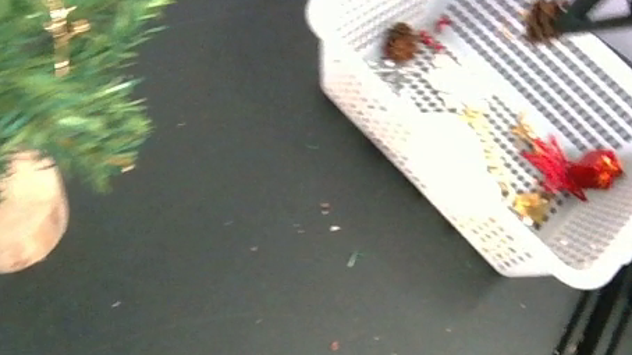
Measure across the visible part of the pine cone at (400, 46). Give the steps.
Physical size ~ 4.0 cm
Edge pixels: (395, 62), (408, 25)
Size in pixels = sqrt((408 - 395)**2 + (62 - 25)**2) = 39 px
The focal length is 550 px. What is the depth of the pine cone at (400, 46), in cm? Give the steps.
Depth = focal length * physical size / size in pixels = 550 * 4.0 / 39 = 56.4 cm
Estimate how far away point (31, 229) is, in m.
0.39
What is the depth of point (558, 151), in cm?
60.6
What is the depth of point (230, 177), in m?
0.51
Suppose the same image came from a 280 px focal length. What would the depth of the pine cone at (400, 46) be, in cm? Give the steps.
Depth = focal length * physical size / size in pixels = 280 * 4.0 / 39 = 28.7 cm
